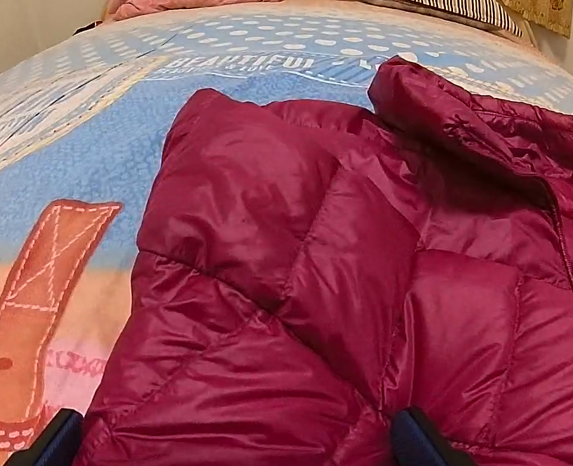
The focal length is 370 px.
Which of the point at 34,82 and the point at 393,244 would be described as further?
the point at 34,82

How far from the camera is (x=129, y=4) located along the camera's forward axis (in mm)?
931

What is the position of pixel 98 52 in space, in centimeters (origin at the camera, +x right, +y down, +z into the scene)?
(-31.0, -33.6, 53.6)

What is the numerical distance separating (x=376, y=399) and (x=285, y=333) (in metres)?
0.030

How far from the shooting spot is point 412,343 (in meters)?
0.097

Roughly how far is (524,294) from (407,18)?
942 millimetres

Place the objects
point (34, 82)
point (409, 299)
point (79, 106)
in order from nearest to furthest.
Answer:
point (409, 299) < point (79, 106) < point (34, 82)

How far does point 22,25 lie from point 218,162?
2.121 m

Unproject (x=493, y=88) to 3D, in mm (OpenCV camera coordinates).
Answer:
(258, -190, 382)

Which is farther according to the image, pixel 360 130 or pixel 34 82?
pixel 34 82

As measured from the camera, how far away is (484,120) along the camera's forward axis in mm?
214

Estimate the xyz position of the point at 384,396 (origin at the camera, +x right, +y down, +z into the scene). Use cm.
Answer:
(2.7, 4.2, 8.9)

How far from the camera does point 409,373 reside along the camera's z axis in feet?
0.305

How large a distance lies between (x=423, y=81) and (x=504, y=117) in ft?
0.366

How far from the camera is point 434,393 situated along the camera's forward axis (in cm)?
9.0

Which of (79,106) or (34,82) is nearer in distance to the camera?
(79,106)

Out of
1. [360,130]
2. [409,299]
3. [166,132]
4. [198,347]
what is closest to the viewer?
[198,347]

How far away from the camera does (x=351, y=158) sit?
0.146m

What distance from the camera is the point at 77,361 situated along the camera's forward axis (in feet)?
0.369

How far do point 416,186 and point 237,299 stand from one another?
0.093 metres

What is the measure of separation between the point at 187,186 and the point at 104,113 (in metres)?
0.233

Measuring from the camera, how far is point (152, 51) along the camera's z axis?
46.1 cm

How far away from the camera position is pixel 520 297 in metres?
0.107
